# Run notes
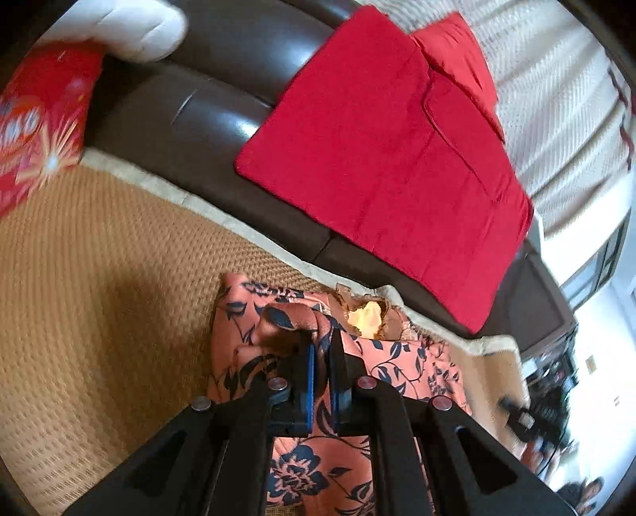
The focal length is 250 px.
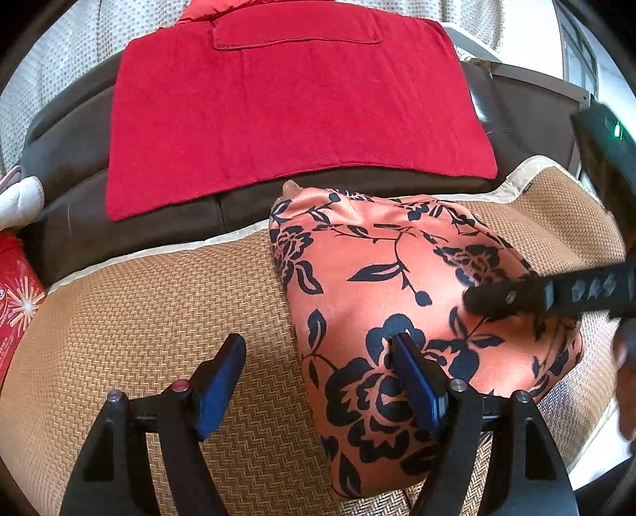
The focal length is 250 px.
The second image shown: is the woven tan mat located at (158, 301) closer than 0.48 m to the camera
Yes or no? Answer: Yes
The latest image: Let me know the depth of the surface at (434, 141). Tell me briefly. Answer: About 0.422 m.
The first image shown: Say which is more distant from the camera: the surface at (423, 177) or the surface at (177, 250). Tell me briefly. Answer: It's the surface at (423, 177).
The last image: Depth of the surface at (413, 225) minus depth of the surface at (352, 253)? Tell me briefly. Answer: Around 0.049 m deeper.
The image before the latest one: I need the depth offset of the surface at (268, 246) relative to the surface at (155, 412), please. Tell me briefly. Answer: Estimated 0.254 m.
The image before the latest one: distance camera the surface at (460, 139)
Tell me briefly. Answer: Close to 0.410 m.
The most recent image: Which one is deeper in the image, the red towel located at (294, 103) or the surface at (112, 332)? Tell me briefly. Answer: That's the red towel located at (294, 103).
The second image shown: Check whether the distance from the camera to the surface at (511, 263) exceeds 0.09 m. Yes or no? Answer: Yes
